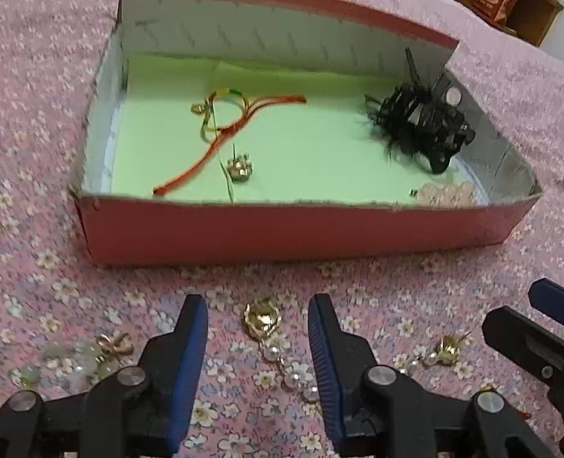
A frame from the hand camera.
Input: The spot at (116, 163) or the spot at (366, 347), which one's closer?
Output: The spot at (366, 347).
Input: The spot at (338, 350) and the spot at (353, 38): which of them is farther from the lens?
Output: The spot at (353, 38).
Input: the spot at (382, 61) or the spot at (139, 216) nearer to camera
Output: The spot at (139, 216).
Input: Tell me if the spot at (487, 83) is beyond 20 cm from the camera.
Output: Yes.
Input: The spot at (139, 216) from the spot at (382, 61), distance? Measure in centimetres.
Output: 24.1 cm.
